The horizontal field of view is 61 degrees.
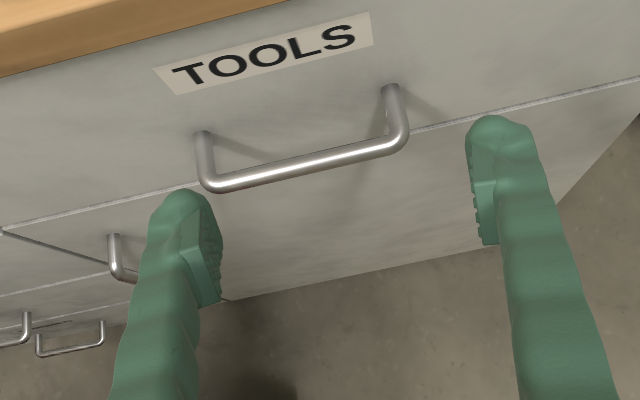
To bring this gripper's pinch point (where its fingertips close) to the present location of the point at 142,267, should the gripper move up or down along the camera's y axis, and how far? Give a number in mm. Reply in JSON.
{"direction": "down", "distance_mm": 20}

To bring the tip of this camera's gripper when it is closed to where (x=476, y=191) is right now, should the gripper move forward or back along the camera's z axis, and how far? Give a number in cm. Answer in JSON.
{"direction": "back", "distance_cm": 4.1}

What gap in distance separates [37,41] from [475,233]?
22.35 inches

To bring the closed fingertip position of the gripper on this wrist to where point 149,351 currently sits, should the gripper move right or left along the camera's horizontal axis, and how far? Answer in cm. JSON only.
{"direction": "left", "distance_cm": 3.8}

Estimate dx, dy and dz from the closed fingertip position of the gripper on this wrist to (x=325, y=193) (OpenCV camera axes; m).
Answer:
(-0.002, -0.002, 0.243)

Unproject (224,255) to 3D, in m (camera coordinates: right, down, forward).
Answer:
(-0.095, 0.055, 0.544)

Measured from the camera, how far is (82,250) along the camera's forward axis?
442 mm

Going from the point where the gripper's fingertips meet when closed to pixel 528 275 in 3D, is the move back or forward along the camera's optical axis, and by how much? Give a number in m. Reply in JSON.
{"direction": "back", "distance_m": 0.078}

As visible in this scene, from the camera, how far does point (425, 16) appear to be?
22.3 cm

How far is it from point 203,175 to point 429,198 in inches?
10.22

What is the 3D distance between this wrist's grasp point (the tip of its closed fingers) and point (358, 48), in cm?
8.8

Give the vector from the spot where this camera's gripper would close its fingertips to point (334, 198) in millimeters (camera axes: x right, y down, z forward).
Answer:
(6, 2, 259)

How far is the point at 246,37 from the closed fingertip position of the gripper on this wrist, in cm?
8.1

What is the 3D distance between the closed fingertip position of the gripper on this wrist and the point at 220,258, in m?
0.043

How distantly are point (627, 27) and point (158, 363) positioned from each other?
263 millimetres

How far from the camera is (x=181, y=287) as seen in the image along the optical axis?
127mm

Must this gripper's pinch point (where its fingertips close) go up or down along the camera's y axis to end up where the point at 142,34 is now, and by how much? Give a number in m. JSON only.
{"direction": "up", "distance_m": 0.056}

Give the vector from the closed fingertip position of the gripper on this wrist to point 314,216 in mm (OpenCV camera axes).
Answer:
(-11, 17, 297)

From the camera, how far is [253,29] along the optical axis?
210mm

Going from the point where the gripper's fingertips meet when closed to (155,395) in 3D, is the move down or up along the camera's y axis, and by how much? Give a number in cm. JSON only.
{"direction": "down", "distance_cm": 3.6}
